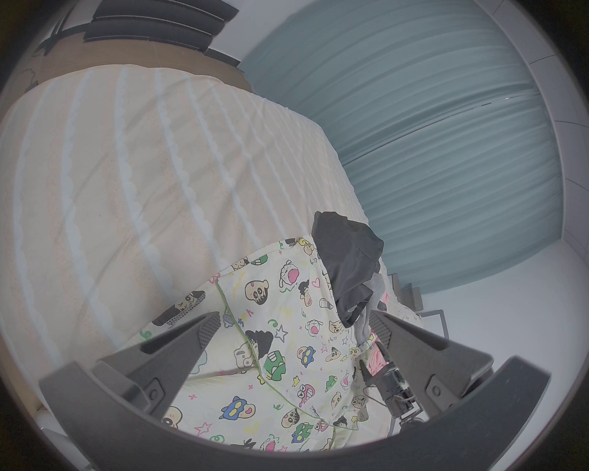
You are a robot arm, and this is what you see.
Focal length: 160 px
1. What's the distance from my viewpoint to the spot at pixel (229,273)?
I'd say 20 centimeters.
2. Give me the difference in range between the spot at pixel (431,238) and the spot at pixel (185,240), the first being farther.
105 centimeters farther.
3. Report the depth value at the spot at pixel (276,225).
Its depth is about 32 centimeters.
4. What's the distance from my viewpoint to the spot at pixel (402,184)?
Roughly 117 centimeters.
